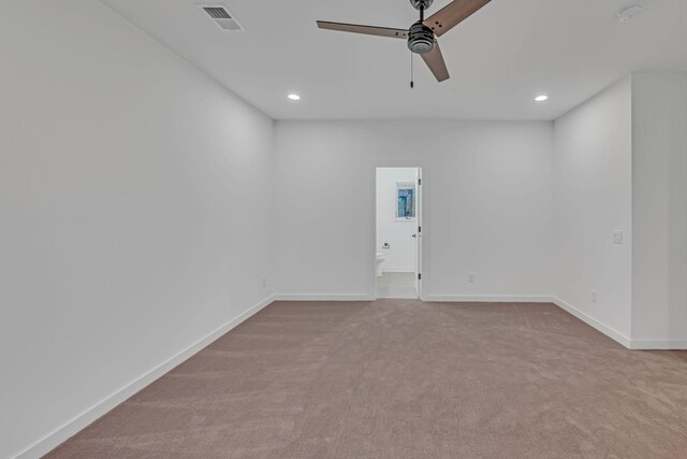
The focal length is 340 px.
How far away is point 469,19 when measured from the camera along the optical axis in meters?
2.30

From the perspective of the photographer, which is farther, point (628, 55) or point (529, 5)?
point (628, 55)

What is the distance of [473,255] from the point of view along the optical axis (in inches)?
191

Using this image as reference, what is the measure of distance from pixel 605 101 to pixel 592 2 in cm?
187

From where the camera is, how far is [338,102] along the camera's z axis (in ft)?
13.3

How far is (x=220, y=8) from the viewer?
219cm

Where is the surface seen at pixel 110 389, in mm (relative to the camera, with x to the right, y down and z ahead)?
(-1514, 1037, 2176)

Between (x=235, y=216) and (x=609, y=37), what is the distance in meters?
3.70

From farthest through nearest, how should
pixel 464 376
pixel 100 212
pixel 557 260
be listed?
pixel 557 260, pixel 464 376, pixel 100 212

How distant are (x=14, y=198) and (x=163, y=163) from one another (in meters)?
1.10

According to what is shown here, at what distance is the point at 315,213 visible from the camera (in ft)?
16.3

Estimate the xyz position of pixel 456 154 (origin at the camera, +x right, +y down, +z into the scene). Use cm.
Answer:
(164, -109, 487)

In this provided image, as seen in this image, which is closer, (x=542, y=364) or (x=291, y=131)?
(x=542, y=364)

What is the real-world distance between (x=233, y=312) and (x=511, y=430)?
2.88 m

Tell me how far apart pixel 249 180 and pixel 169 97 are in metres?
1.56

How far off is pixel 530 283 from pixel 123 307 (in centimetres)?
489

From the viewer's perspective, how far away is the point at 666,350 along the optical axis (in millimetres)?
3133

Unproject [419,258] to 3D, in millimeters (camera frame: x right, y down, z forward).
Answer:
(1155, 442, 5121)

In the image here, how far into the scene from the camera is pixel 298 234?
4.98 m

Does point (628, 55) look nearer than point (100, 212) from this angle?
No

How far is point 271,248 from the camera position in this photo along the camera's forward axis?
15.9 ft

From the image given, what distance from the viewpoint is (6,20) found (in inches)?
63.5

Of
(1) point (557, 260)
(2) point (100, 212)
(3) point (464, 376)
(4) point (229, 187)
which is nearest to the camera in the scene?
(2) point (100, 212)
